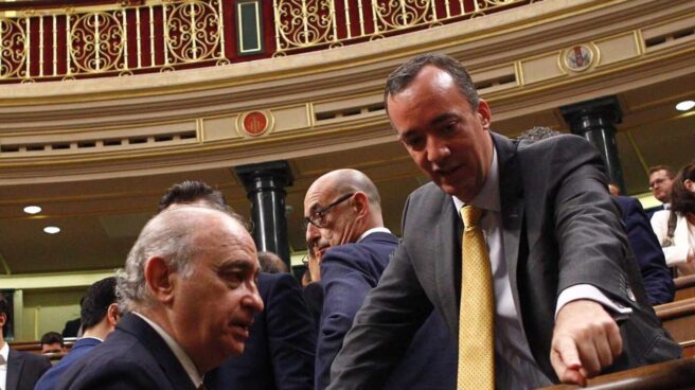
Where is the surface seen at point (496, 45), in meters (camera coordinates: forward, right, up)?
(7.14, 1.18, 1.19)

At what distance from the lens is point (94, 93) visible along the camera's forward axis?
762 centimetres

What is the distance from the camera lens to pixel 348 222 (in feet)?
8.98

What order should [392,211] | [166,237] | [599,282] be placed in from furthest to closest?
[392,211]
[166,237]
[599,282]

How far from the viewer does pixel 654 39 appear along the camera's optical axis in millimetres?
6832

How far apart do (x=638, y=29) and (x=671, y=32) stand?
24 centimetres

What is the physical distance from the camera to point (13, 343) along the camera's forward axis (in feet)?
23.6

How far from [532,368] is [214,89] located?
20.8 ft

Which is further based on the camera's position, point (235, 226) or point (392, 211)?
point (392, 211)

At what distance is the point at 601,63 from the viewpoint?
6906 mm

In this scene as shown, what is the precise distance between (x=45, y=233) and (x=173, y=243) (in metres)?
7.60

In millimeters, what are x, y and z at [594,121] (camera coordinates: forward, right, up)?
(6926, 1899, 565)

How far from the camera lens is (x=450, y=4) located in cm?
756

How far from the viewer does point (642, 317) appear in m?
1.37

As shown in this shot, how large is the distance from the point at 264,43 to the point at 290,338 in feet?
19.0

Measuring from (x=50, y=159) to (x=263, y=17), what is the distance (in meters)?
2.20

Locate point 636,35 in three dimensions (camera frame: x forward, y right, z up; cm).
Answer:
(685, 219, 121)

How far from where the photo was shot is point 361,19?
7688mm

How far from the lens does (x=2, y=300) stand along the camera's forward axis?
4.26 metres

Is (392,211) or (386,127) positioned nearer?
(386,127)

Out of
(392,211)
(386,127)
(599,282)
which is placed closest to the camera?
(599,282)

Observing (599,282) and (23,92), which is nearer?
(599,282)

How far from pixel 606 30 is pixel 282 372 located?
5.37m
